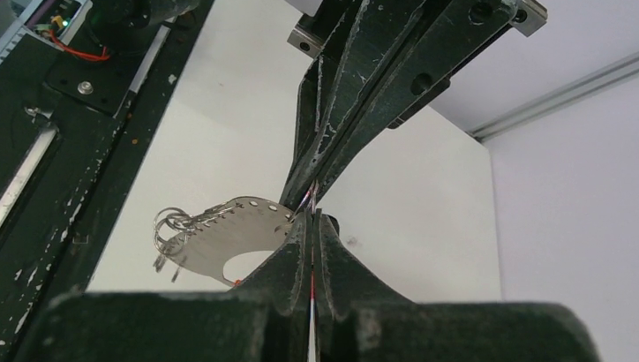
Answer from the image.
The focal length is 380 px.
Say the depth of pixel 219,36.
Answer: I'd estimate 21.1 inches.
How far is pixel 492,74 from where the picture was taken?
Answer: The camera is 31.4 inches from pixel 492,74.
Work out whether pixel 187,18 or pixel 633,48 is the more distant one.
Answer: The farther one is pixel 633,48.
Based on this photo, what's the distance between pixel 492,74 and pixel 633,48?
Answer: ~9.4 inches
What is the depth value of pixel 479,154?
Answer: About 35.0 inches from the camera.
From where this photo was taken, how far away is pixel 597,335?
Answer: Estimated at 24.1 inches.
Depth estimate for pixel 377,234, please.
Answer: It's roughly 23.7 inches from the lens.
